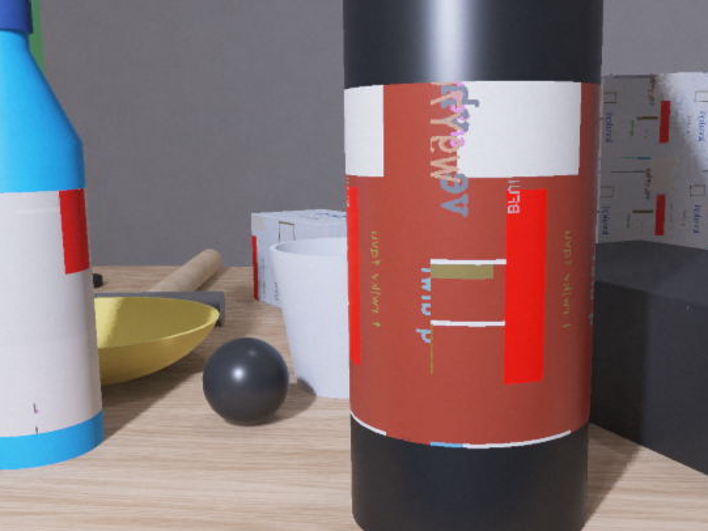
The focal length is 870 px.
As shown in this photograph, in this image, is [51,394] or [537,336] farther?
[51,394]

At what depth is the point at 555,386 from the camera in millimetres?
281

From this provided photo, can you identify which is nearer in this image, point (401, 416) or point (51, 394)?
point (401, 416)

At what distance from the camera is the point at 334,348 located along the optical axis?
18.09 inches

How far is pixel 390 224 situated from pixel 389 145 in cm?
2.5

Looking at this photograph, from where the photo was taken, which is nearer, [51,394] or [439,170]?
[439,170]

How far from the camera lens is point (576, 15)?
10.51 inches

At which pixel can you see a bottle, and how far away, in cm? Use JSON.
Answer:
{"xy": [12, 251], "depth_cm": 36.1}

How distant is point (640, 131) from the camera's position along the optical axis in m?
0.587

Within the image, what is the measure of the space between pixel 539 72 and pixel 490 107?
19 mm

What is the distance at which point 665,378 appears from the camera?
0.369m

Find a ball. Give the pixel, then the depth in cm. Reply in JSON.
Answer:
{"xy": [246, 381], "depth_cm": 40.6}

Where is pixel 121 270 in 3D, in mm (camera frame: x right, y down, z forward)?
(-254, 5, 952)

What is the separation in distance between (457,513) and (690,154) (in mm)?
397

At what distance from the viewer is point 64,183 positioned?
0.374m

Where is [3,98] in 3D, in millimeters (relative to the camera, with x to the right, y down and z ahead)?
(-144, -68, 361)

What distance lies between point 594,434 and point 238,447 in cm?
16.6

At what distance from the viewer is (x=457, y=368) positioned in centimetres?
27.4

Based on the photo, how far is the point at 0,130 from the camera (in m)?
0.357
